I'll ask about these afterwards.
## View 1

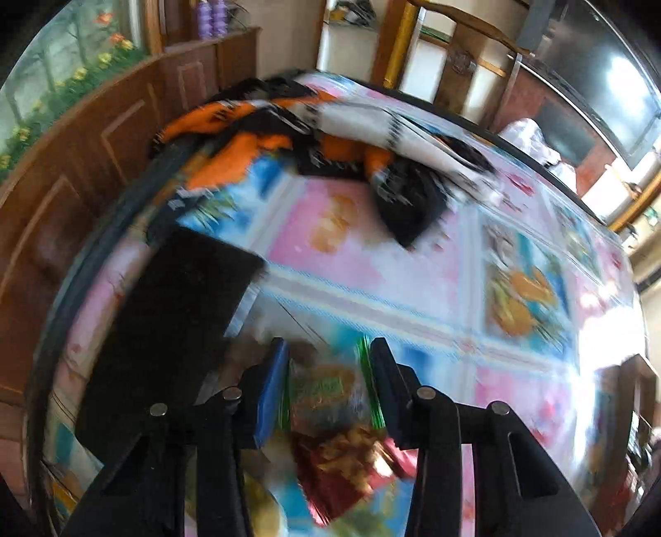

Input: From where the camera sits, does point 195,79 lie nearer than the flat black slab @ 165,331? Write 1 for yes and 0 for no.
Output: 0
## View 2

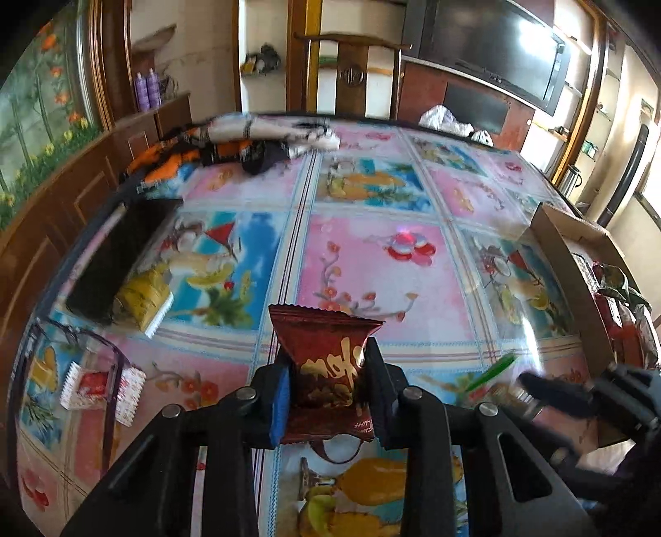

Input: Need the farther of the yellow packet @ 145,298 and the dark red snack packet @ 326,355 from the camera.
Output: Farther: the yellow packet
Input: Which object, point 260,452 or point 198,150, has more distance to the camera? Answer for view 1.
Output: Point 198,150 is deeper.
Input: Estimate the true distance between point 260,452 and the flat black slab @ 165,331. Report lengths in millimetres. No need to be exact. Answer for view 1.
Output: Approximately 81mm.
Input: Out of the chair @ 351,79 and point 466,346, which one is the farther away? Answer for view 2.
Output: The farther one is the chair @ 351,79.
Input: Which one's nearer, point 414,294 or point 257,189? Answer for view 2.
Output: Point 414,294 is nearer.
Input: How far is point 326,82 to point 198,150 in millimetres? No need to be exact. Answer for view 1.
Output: About 215mm apart.
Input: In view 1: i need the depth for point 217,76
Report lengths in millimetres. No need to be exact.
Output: It's about 794mm away.
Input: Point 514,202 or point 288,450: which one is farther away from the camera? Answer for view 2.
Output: Probably point 514,202.
